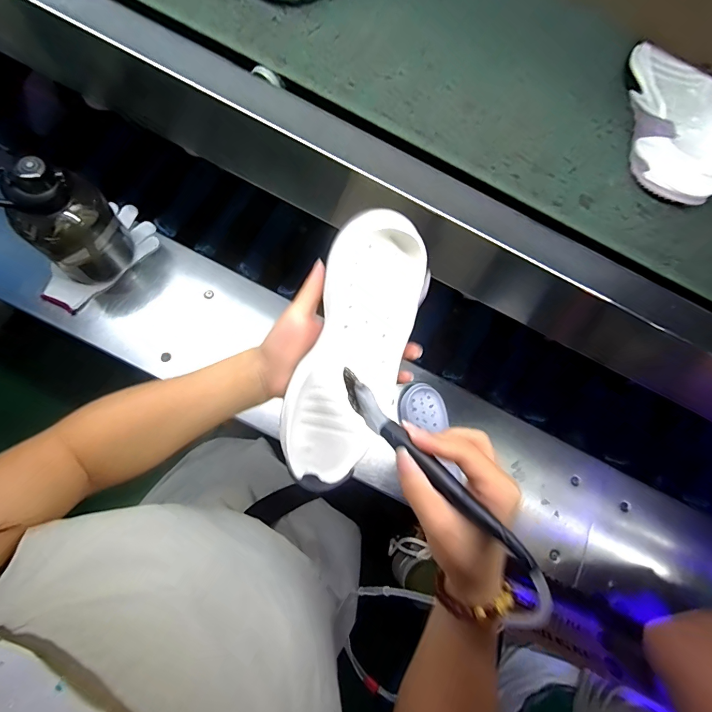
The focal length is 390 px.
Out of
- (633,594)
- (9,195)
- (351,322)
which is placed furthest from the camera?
(633,594)

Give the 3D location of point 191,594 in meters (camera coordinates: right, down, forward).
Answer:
(-0.093, 0.134, 0.218)

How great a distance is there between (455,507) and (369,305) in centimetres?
16.9

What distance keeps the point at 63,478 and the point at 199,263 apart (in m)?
0.451

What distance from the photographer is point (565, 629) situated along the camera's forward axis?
0.700 m

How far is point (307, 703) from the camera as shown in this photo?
22.2 cm

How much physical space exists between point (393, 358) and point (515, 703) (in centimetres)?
73.8

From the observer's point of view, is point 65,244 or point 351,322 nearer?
point 351,322

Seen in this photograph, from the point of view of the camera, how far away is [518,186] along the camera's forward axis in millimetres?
347

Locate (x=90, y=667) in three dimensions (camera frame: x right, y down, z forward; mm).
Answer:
(-109, 128, 159)

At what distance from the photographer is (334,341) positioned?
12.82 inches

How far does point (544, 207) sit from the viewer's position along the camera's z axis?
0.346 metres

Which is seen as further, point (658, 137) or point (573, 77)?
point (573, 77)

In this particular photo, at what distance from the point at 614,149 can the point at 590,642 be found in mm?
831

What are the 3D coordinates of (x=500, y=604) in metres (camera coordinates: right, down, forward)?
(0.092, 0.159, 0.247)

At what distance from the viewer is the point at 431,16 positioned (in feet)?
1.213

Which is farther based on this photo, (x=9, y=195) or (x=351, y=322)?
(x=9, y=195)

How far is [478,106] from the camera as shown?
0.359m

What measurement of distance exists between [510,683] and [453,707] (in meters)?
0.609

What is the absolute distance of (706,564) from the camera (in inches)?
25.58

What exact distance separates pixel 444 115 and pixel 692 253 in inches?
10.17

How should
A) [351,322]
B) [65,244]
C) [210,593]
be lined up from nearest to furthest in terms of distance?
[210,593]
[351,322]
[65,244]

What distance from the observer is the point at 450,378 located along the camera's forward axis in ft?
2.428
